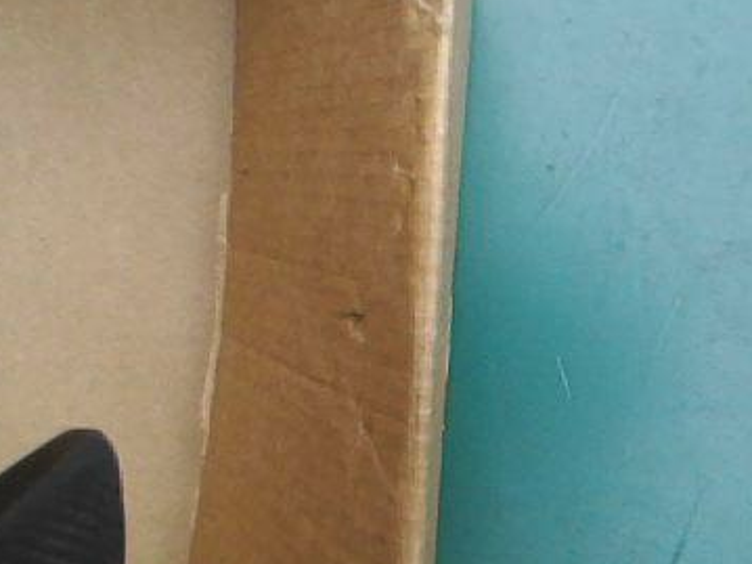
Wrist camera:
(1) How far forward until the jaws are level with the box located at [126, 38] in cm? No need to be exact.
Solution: about 18 centimeters
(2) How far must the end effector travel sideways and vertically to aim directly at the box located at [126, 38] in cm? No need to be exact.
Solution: 9 centimeters to the left, 2 centimeters up
